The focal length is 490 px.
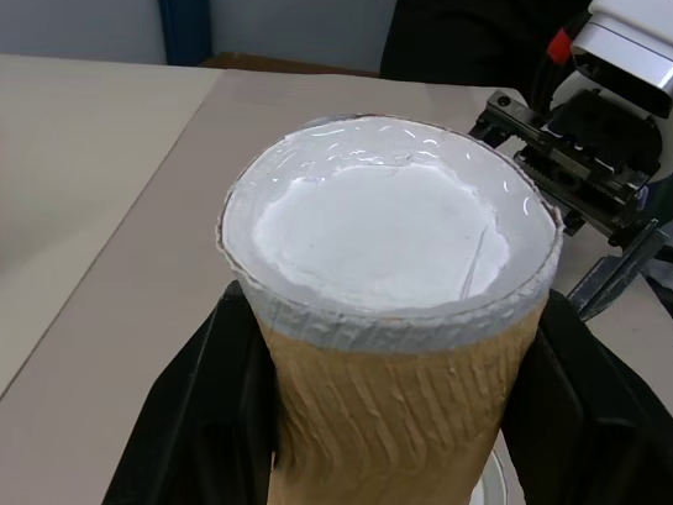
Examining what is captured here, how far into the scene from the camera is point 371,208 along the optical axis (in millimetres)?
75

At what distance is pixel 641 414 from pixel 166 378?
2.47 inches

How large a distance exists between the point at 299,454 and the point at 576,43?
173 millimetres

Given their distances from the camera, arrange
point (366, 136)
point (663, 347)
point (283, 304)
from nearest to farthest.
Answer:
point (283, 304)
point (366, 136)
point (663, 347)

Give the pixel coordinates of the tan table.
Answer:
(103, 324)

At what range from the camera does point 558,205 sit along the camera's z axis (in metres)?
0.23

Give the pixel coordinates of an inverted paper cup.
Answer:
[390, 361]

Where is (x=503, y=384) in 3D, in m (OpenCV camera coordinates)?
(0.024, 0.019, 0.069)

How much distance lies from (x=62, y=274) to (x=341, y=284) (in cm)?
33.0

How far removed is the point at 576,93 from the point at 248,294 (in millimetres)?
191

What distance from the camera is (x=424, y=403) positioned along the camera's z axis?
6.2 cm

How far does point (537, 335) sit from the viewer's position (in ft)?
0.24

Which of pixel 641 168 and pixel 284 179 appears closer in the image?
pixel 284 179

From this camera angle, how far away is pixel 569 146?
200 mm

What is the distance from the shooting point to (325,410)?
64mm

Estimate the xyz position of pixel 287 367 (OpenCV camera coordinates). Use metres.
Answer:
(-0.007, 0.015, 0.065)

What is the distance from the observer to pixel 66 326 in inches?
11.70

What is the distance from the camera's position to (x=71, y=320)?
0.987 ft

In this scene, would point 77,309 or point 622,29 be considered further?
point 77,309
